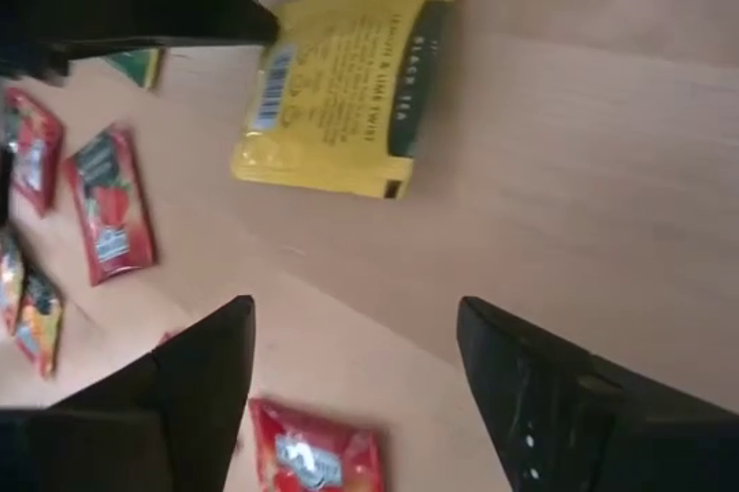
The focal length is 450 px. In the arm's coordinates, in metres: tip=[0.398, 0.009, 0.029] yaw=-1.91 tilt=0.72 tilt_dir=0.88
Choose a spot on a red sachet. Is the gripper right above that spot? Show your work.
Red sachet: pixel (316, 453)
Where the gripper would land: (429, 293)
Offset right in the image ≈ -0.040 m
Offset up in the image ≈ -0.066 m
Image right, in the arm's axes = (cos(yaw), sin(yaw)) = (cos(-1.91), sin(-1.91)) = (-0.333, -0.943)
Image up, in the arm's axes = (-sin(yaw), cos(yaw)) = (0.943, -0.333)
Move = offset right × image right + offset up × image up = -0.040 × (-0.333, -0.943) + (-0.066) × (0.943, -0.333) = (-0.049, 0.060) m
New position = tip + move = (0.398, 0.009) + (-0.049, 0.060) = (0.349, 0.069) m
Distance to move = √((-0.049)² + 0.060²) = 0.077 m
Lined up (within 0.02 m)? 0.077 ≥ 0.02, so no
